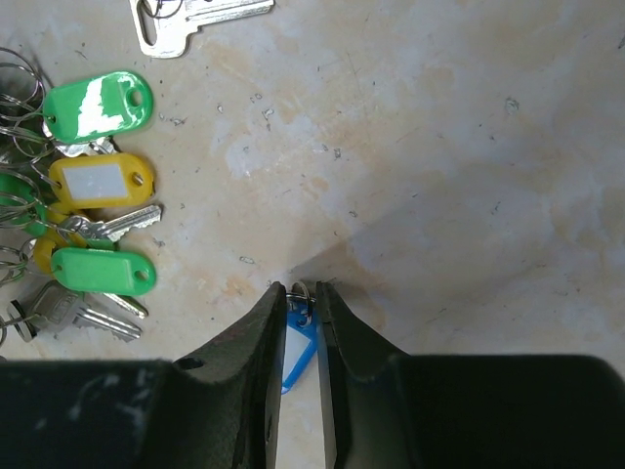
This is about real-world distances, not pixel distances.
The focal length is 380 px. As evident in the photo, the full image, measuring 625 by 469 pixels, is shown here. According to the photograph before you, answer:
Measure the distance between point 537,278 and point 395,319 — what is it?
51mm

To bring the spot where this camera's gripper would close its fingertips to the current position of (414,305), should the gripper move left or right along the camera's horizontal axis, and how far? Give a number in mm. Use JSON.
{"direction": "right", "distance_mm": 42}

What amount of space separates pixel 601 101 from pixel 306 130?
0.287ft

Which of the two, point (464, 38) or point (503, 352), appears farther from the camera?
point (503, 352)

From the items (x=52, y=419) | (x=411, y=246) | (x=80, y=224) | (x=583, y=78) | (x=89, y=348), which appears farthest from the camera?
(x=89, y=348)

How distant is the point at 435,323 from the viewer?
0.470 ft

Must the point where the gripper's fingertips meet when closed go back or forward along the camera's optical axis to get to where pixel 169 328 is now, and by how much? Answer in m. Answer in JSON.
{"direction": "forward", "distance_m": 0.035}

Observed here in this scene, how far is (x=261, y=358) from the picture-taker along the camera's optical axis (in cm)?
8.0

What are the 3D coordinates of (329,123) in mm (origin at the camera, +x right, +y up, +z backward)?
(6, 39, -130)

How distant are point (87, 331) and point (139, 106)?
128 mm

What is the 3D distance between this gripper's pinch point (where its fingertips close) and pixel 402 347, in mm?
46

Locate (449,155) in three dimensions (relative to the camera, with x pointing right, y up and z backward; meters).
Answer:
(0.044, 0.026, -0.123)

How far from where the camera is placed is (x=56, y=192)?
0.544ft

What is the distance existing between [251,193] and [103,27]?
0.274 ft

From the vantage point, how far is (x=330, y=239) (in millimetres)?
144

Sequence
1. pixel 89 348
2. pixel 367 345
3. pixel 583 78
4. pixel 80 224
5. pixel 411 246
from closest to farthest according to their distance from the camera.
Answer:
pixel 367 345
pixel 583 78
pixel 411 246
pixel 80 224
pixel 89 348

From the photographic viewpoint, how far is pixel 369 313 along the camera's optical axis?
15.0cm

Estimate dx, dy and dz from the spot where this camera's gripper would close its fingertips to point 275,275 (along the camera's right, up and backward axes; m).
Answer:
(-0.011, 0.005, -0.007)

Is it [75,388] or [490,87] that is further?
[490,87]

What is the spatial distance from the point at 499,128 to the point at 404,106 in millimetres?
30

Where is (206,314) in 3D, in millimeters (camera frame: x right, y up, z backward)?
(-48, -35, -174)

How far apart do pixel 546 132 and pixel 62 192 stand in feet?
0.61

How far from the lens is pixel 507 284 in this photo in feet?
0.43

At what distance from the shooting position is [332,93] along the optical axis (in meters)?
0.13

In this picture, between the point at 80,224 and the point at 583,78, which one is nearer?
the point at 583,78

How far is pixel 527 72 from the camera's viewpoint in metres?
0.11

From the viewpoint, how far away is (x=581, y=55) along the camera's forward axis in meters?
0.10
